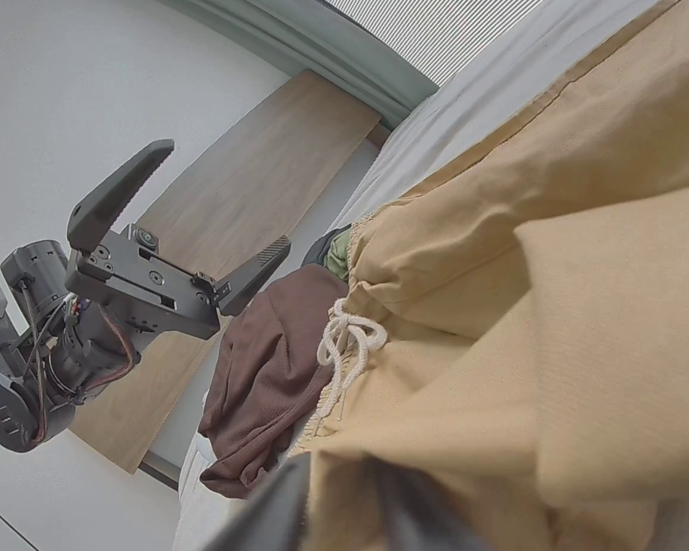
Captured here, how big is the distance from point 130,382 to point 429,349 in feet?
2.747

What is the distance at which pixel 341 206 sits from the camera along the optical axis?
1.031m

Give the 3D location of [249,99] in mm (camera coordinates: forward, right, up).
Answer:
(1106, -372, 699)

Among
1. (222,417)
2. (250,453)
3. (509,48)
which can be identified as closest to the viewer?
(250,453)

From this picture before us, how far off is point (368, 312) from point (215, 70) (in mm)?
1339

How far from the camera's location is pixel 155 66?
990 mm

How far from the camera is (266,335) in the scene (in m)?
0.356

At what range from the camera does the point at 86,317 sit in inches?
6.19

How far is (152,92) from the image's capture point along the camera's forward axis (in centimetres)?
96.6

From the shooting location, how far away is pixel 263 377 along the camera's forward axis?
1.046 ft

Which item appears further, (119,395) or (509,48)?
(119,395)

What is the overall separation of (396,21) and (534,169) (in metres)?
1.245

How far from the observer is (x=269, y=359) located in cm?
34.1

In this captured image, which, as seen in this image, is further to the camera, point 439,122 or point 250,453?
point 439,122

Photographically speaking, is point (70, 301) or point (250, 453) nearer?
point (70, 301)

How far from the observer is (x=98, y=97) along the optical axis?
0.878 meters

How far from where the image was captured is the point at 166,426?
2.344 feet

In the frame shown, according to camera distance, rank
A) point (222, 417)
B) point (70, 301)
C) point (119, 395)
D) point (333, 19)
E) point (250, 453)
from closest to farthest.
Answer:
point (70, 301), point (250, 453), point (222, 417), point (119, 395), point (333, 19)

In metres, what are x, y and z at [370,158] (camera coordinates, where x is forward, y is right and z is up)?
(1.139, 0.098, 0.444)

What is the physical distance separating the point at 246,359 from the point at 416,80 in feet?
3.841

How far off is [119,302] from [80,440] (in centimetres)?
89.6

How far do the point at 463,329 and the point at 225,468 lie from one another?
252mm

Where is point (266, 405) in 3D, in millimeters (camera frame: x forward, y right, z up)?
(295, -80, -133)
